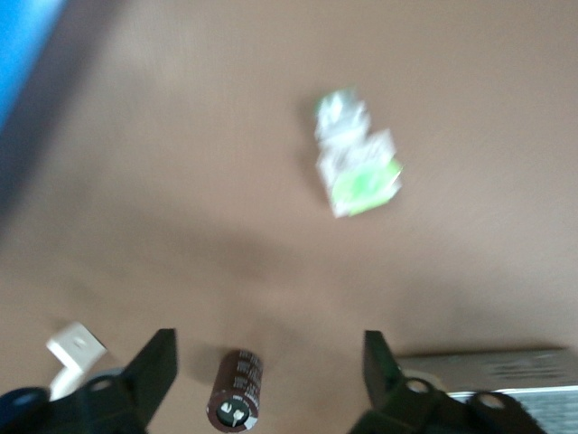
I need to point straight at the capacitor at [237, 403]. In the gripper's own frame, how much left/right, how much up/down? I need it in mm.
Move 21 mm left and 43 mm down.
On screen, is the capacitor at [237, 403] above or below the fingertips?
The capacitor at [237, 403] appears below the fingertips in the photo.
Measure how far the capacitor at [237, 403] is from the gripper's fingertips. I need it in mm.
My estimate: 55 mm.
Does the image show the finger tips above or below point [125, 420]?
The finger tips appear above point [125, 420] in the image.
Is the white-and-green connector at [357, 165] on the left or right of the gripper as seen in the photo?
Right, that's it.
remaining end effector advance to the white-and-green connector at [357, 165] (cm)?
Close to 2.9 cm.
